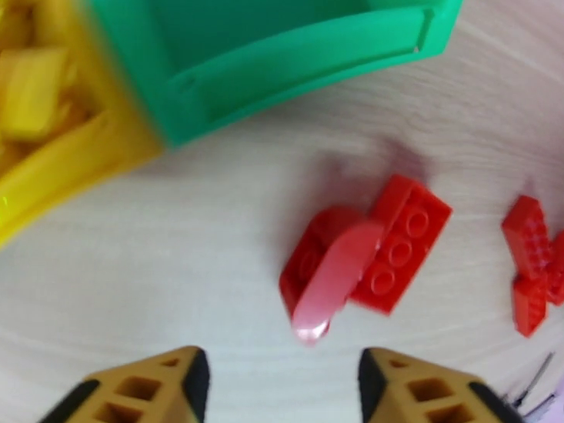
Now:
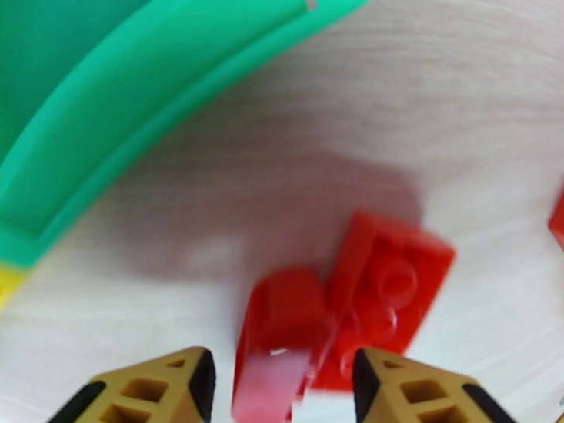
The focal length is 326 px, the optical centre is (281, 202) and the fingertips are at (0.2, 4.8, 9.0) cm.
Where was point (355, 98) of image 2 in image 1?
[404, 105]
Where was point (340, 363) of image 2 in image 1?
[371, 282]
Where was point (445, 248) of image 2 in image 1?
[445, 205]
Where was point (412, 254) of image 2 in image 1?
[428, 204]
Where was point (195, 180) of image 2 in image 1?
[298, 127]
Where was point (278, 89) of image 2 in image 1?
[364, 86]
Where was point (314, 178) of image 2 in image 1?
[372, 147]
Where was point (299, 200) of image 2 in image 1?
[360, 158]
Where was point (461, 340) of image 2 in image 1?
[435, 297]
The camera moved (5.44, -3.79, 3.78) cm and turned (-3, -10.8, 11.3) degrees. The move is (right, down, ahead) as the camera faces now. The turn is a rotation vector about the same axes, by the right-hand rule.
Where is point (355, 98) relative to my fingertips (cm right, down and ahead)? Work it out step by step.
Match in image 1: (404, 105)
Lens distortion: too large to triangulate
Estimated depth ≈ 9.7 cm
Right of the camera ≈ 2.3 cm
Down from the camera ≈ -3.3 cm
From the fingertips = (right, down, depth) − fingertips = (2.3, -3.3, 9.7) − (0.2, 4.8, 9.0) = (2.1, -8.1, 0.7) cm
Is that point where the fingertips would close? no
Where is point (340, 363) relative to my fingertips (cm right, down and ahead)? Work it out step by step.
Match in image 1: (371, 282)
Lens distortion: too large to triangulate
Estimated depth ≈ 9.4 cm
Right of the camera ≈ 1.9 cm
Down from the camera ≈ 5.2 cm
From the fingertips = (right, down, depth) − fingertips = (1.9, 5.2, 9.4) − (0.2, 4.8, 9.0) = (1.7, 0.4, 0.4) cm
Is that point where the fingertips would close? yes
